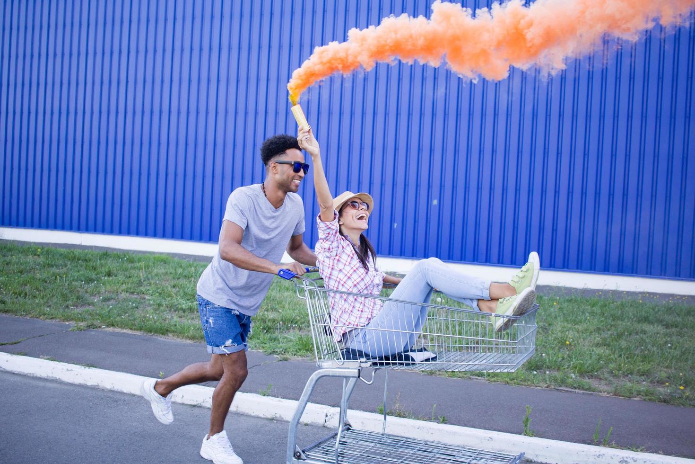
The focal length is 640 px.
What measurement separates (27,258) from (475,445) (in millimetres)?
9560

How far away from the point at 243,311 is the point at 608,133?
899 cm

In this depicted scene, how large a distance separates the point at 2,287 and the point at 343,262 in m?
7.42

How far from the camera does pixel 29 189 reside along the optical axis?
15.6 metres

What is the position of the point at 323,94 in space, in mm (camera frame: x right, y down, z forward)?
(-481, -2767, 12914)

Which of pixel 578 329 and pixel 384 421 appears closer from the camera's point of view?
pixel 384 421

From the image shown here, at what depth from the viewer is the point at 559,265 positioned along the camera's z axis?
11406 mm

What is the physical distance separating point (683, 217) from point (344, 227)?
8.83 metres

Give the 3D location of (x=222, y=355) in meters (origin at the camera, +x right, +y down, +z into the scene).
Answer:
(-0.80, 0.79, 4.09)

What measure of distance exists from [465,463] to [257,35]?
11.3 m

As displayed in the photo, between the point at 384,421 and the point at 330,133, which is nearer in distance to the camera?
the point at 384,421

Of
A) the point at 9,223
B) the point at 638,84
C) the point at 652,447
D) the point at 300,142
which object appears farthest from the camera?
the point at 9,223

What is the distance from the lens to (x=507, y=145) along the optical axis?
11.7 m

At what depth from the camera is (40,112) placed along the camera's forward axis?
15.5m

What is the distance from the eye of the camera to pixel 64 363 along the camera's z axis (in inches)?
242

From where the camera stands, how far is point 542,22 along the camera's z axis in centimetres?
570

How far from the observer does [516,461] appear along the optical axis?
382cm

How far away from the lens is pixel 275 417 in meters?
5.17

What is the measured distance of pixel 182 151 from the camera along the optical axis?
46.2 feet

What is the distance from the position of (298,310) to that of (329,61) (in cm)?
406

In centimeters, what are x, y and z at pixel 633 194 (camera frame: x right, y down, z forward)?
(493, -64, 1105)

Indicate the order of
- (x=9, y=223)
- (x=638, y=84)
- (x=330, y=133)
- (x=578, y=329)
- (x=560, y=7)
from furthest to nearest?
(x=9, y=223) > (x=330, y=133) > (x=638, y=84) > (x=578, y=329) > (x=560, y=7)

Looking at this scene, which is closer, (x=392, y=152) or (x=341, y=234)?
(x=341, y=234)
